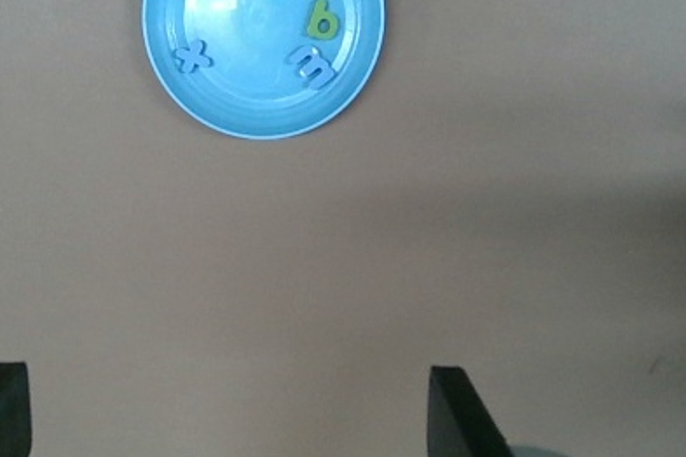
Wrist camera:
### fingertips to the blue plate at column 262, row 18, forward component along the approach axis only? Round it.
0.42 metres

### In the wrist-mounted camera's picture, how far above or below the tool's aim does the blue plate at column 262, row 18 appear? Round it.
up: 0.14 metres

